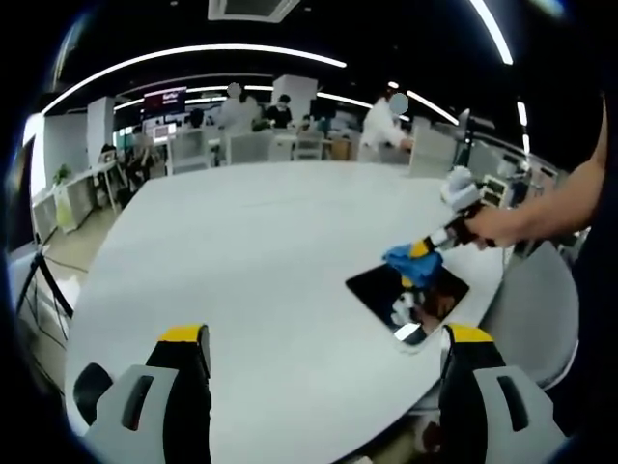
In this image, the depth of point (220, 86) is roughly 4379 mm.
Of the two, point (253, 304) and point (284, 253), the farther is point (284, 253).
The z-distance from the camera to point (330, 233) is 477 mm.
In the comparison between point (296, 170) and point (173, 276), the closer to the camera is point (173, 276).
The photo places point (308, 134) at a depth of 3142 mm.
